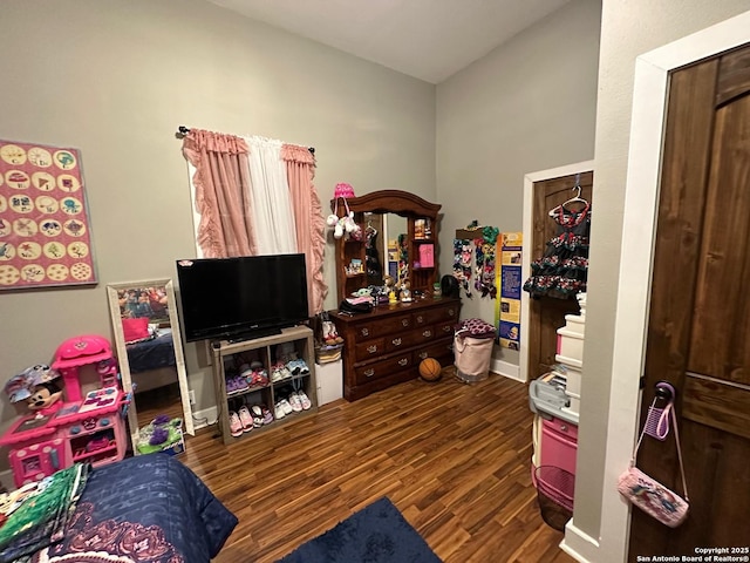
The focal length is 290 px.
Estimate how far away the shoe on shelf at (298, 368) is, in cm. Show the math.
Edge pixels: (285, 367), (308, 367)
Physical span ≈ 19.1 cm
Span in the image = 308 − 285 = 23 px
Distance = focal length × physical span / span in the image = 290 × 19.1 / 23 = 240.8 cm
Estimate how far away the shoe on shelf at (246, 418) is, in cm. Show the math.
Edge pixels: (241, 406), (250, 431)
Physical span ≈ 20.2 cm
Span in the image = √((250 − 241)² + (431 − 406)²) = 27 px
Distance = focal length × physical span / span in the image = 290 × 20.2 / 27 = 217.0 cm
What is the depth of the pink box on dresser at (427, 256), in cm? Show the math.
Edge pixels: (426, 243), (426, 268)
Physical span ≈ 28.8 cm
Span in the image = 268 − 243 = 25 px
Distance = focal length × physical span / span in the image = 290 × 28.8 / 25 = 334.1 cm
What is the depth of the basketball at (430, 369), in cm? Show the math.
Edge pixels: (429, 357), (429, 382)
Physical span ≈ 25.2 cm
Span in the image = 382 − 357 = 25 px
Distance = focal length × physical span / span in the image = 290 × 25.2 / 25 = 292.3 cm
